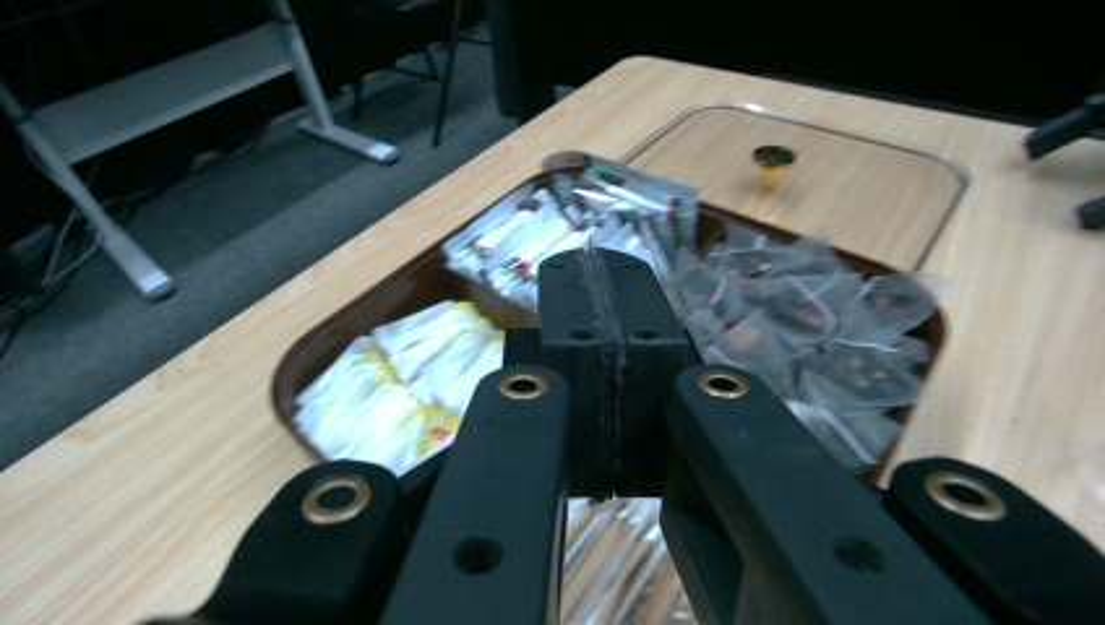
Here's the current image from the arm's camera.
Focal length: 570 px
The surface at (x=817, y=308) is 6.9 cm above the table.
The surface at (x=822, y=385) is 5.7 cm above the table.
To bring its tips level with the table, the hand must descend 18.0 cm.
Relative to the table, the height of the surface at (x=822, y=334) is 6.3 cm.
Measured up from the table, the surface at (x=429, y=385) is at 3.6 cm.
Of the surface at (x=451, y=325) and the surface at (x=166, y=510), the surface at (x=451, y=325) is higher.
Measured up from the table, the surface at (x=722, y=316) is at 5.6 cm.
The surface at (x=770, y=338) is 6.8 cm above the table.
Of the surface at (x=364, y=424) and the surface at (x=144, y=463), the surface at (x=144, y=463) is lower.
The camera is 26.6 cm above the table.
